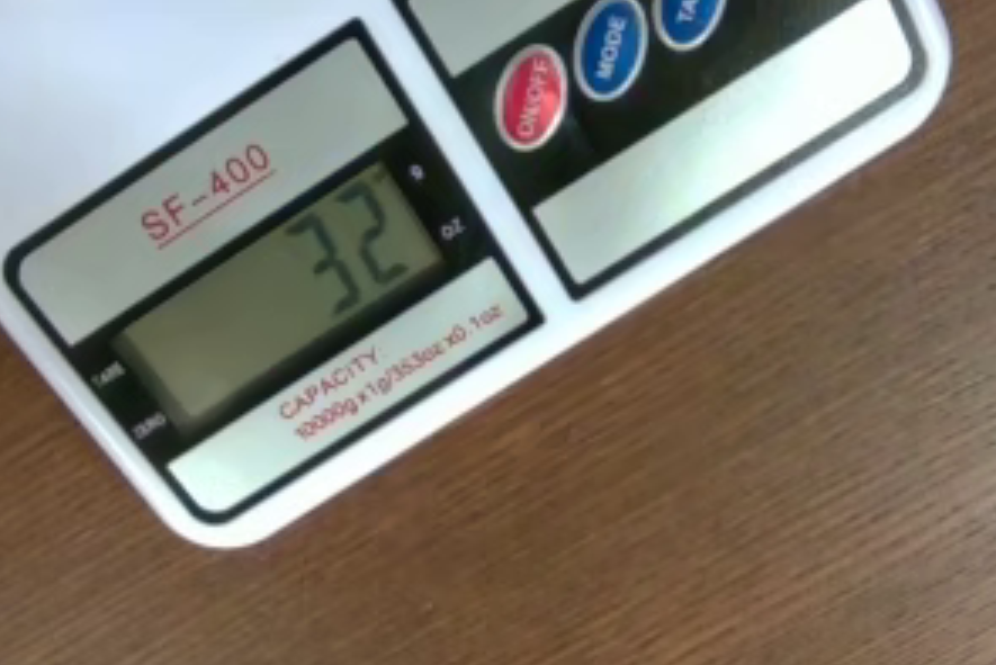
Side to side, the width of the display at (346, 254) is about 1.8 centimetres.
End to end, the display at (346, 254) spans about 5.1 centimetres.
The z-distance from the camera to the display at (346, 254) is 17.6 centimetres.
The estimated distance from the scale at (319, 99) to the display at (346, 254) is 2.4 centimetres.
